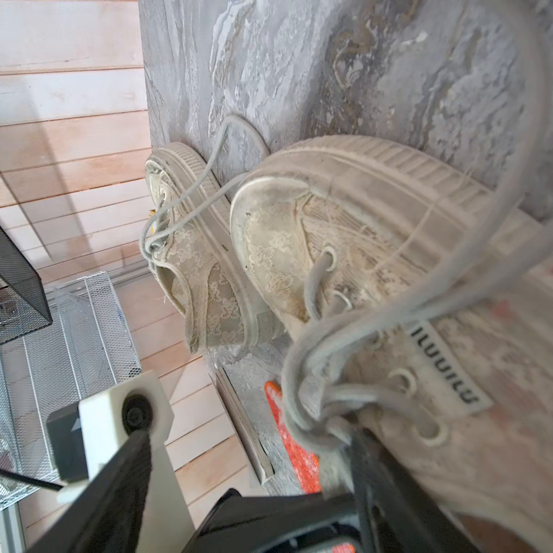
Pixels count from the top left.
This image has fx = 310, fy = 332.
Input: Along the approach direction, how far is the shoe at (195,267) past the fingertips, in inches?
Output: 6.4in
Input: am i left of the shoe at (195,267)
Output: No
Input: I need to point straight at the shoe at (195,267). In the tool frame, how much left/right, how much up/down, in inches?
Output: Left by 1.9in and down by 0.8in
